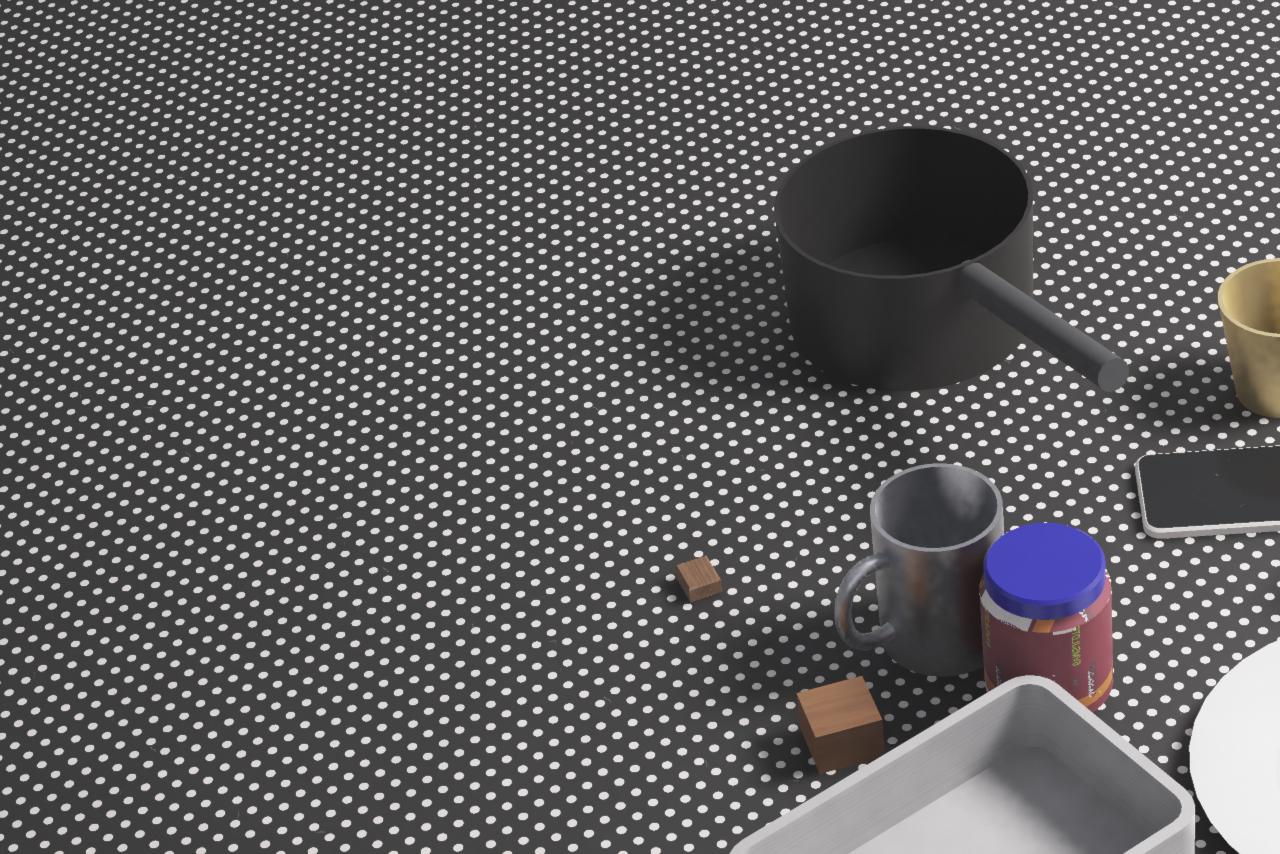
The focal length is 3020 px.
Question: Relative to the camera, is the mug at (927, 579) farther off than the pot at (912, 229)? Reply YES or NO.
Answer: NO.

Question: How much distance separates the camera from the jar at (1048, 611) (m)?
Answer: 1.67m.

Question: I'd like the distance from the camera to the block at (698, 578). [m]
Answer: 1.85m.

